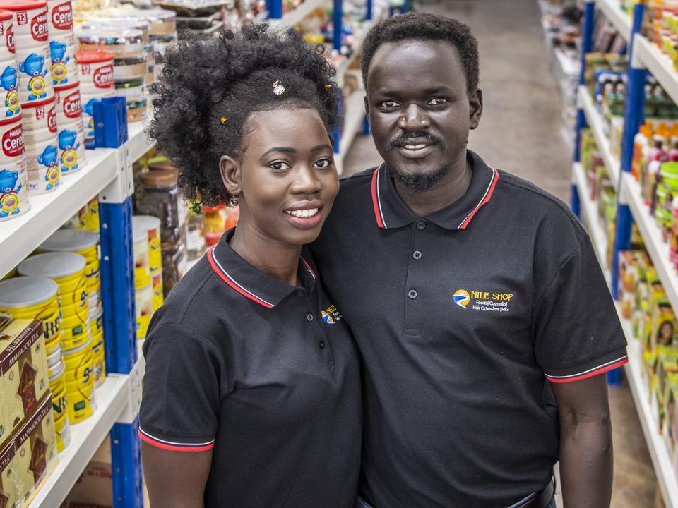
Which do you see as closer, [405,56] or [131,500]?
[405,56]

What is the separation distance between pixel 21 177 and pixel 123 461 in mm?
1008

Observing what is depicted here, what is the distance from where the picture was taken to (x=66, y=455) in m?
2.24

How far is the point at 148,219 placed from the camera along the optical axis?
112 inches

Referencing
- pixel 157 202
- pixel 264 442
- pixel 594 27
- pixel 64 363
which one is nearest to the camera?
pixel 264 442

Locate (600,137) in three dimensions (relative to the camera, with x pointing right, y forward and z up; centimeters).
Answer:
(137, 496, 61)

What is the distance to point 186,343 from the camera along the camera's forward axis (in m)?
1.54

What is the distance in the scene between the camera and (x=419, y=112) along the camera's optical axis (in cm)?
168

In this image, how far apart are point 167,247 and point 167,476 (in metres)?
1.49

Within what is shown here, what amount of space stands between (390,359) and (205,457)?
0.37 metres

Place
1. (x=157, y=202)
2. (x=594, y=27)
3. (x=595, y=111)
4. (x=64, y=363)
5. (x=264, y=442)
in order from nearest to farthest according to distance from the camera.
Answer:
1. (x=264, y=442)
2. (x=64, y=363)
3. (x=157, y=202)
4. (x=595, y=111)
5. (x=594, y=27)

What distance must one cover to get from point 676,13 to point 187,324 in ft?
9.35

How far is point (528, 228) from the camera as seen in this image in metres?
1.69

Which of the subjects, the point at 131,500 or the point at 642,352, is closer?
the point at 131,500

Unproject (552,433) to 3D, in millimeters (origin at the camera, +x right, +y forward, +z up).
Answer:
(406, 1810, -342)

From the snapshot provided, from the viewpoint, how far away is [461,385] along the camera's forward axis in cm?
170

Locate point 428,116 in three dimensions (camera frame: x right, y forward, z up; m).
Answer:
(0.16, 1.68, 0.24)

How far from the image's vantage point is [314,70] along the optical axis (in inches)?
71.7

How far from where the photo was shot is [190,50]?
176 centimetres

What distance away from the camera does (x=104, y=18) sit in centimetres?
292

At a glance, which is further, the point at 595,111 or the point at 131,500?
the point at 595,111

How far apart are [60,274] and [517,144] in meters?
5.81

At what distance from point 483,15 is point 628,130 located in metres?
9.60
